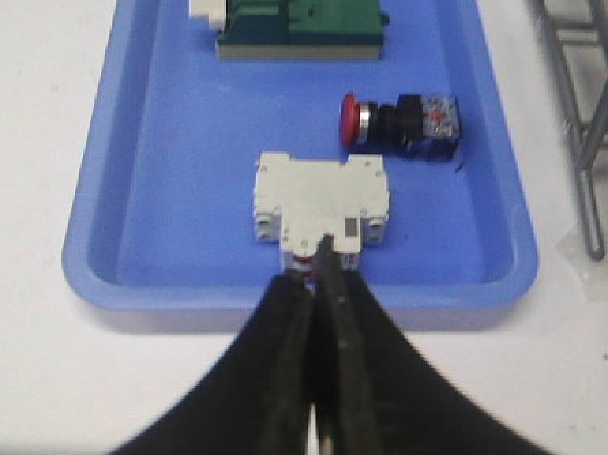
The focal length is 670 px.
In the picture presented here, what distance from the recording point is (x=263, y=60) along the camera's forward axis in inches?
18.82

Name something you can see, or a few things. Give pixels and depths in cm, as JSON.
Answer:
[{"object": "red-headed button", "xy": [401, 121], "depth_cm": 41.7}]

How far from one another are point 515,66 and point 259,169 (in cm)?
22.6

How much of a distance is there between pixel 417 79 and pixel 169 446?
434 mm

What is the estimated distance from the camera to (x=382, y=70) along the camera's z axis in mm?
478

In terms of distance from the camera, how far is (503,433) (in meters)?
0.07

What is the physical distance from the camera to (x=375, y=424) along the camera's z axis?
0.07 metres

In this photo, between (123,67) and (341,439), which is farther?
(123,67)

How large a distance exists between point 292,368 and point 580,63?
46.5 cm

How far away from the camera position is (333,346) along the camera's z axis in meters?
0.10

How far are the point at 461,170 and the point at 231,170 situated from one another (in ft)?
0.49

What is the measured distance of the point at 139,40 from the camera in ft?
1.54

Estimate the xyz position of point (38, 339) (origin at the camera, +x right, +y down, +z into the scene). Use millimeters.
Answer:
(-145, 61, 378)

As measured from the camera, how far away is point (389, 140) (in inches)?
16.69

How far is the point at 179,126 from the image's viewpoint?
449 mm

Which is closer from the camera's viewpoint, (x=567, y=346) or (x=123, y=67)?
(x=567, y=346)

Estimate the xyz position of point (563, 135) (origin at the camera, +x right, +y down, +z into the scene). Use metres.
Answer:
(0.179, -0.063, 0.457)

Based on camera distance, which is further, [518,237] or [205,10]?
[205,10]
